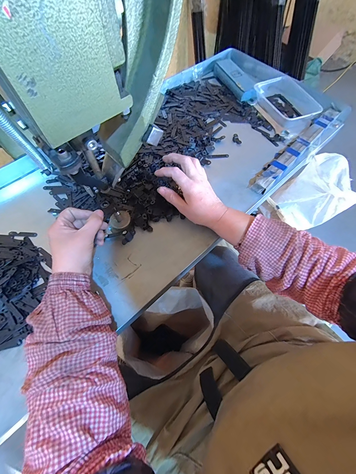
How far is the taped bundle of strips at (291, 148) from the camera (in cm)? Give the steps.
Edge pixels: (335, 108), (253, 190)
Physical span ≈ 27.2 cm
Apparent span = √((335 - 253)² + (190 - 108)²) = 116 px
Focal length ≈ 220 px
Distance = focal length · physical span / apparent span = 220 · 27.2 / 116 = 51.6 cm
